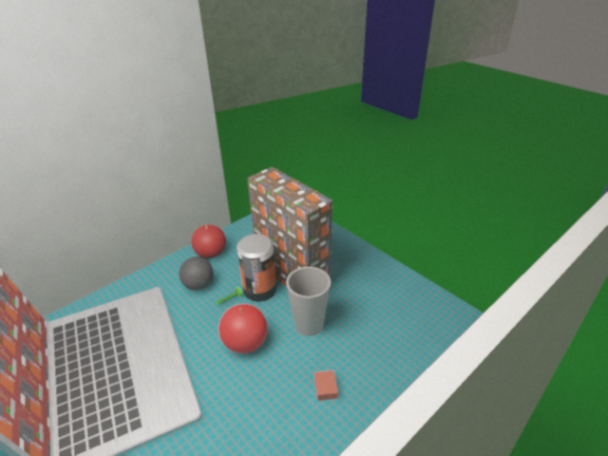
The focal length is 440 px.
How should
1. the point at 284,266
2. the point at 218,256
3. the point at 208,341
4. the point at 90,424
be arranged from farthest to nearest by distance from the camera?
the point at 218,256
the point at 284,266
the point at 208,341
the point at 90,424

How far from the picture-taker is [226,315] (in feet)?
2.407

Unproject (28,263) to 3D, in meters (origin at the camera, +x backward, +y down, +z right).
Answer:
(-1.115, 0.090, -0.699)

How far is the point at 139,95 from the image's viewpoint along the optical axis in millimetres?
1117

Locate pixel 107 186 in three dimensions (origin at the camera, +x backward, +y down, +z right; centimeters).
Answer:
(-116.9, -11.0, -52.1)

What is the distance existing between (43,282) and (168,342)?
0.609 metres

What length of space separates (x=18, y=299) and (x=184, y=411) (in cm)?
33.3

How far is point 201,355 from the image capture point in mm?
755

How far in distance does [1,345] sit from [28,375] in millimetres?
67

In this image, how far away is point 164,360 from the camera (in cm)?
73.4

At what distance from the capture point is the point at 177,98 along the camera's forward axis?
119.1 centimetres

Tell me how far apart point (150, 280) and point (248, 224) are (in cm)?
26.2

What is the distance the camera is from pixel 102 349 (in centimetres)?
75.5

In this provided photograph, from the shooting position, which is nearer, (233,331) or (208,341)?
(233,331)

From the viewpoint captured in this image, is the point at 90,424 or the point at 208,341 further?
the point at 208,341

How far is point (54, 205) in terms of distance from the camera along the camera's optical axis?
3.596 ft

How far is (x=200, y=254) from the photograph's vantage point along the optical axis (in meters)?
0.924

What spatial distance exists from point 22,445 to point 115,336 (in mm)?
242

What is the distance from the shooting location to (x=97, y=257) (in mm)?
1242

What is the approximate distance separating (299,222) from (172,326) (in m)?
0.300

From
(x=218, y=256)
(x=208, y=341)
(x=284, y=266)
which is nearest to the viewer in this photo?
(x=208, y=341)

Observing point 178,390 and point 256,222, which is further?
point 256,222

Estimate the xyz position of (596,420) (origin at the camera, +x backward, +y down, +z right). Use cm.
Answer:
(-160.9, 70.3, 106.7)
